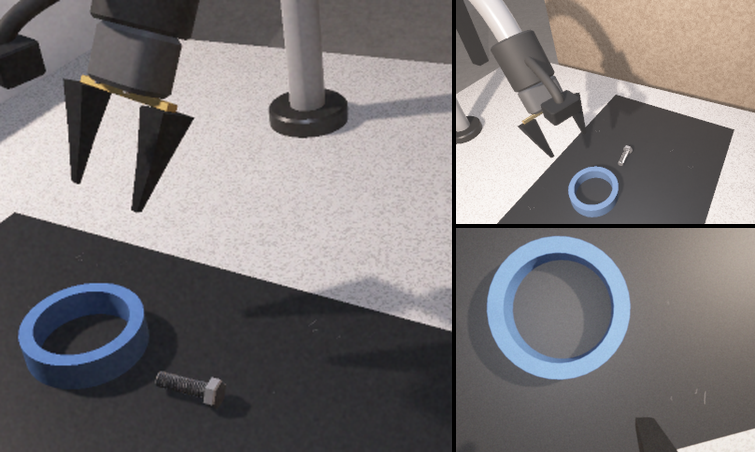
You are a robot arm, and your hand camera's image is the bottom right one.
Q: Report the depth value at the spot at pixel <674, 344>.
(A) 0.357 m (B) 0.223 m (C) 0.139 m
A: (B)
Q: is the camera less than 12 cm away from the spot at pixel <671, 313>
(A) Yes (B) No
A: (B)
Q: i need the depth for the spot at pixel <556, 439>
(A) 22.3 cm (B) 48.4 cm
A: (A)
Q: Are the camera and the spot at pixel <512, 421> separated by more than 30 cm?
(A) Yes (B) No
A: (B)
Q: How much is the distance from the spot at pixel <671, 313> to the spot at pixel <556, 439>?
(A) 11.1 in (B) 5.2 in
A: (B)
